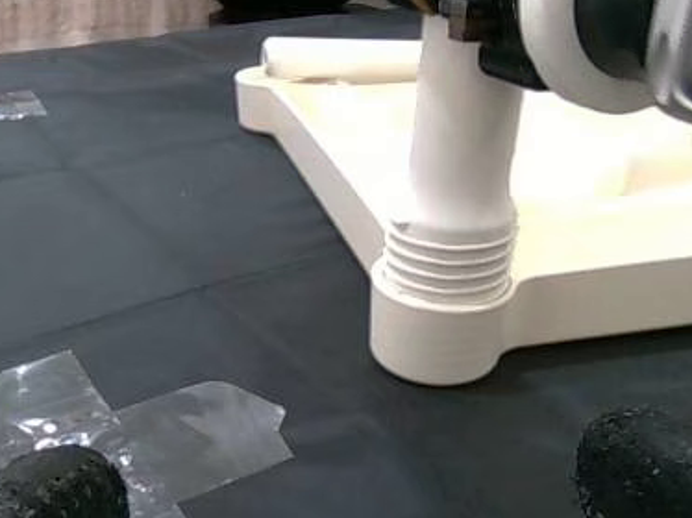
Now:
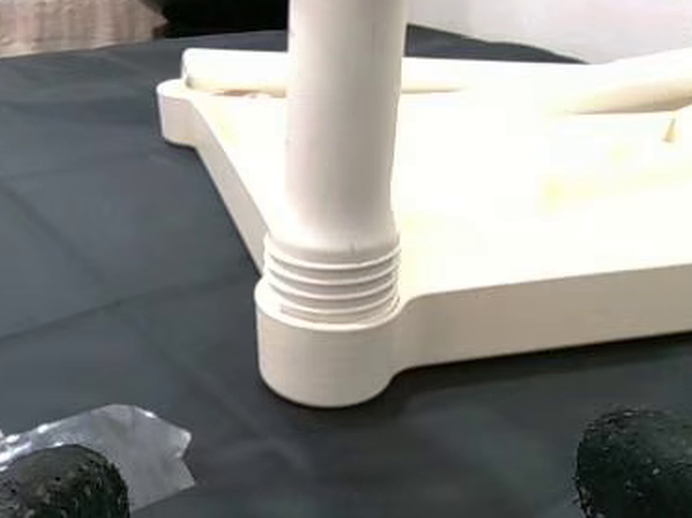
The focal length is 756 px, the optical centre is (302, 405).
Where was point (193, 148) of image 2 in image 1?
[271, 135]
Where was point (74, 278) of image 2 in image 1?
[162, 261]
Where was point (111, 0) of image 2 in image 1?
out of view
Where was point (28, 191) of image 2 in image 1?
[109, 178]
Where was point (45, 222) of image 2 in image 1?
[128, 208]
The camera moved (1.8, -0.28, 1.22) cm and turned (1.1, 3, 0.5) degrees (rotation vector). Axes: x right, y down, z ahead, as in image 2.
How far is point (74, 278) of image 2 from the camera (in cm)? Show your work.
In image 1: (162, 261)
Lens distortion: small
Without the rotation = (162, 261) rotated by (-1.1, -3, -0.5) degrees = (120, 276)
Parallax in x = 120 - 74 = 46 px
Pixels from centre = 120 - 302 = -182 px
Depth = (focal length * move right - pixels from centre * move ahead) / parallax = (756 * 1.8 - (-182) * 1.22) / 46 = (1360.8 - (-222.04)) / 46 = 1582.84 / 46 = 34.4 cm
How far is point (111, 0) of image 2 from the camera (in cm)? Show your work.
In image 1: out of view, so can't triangulate
Depth ~ 124.9 cm
